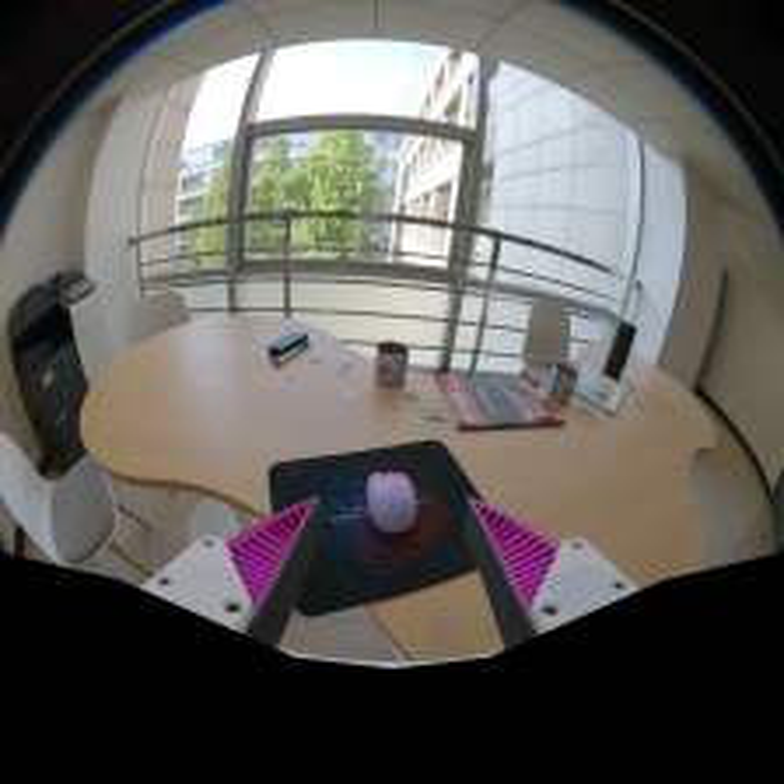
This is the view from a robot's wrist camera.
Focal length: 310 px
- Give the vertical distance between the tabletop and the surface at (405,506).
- 4.3 centimetres.
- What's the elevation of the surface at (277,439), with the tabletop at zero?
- 0.0 centimetres.
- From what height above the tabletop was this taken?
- 35.4 centimetres.
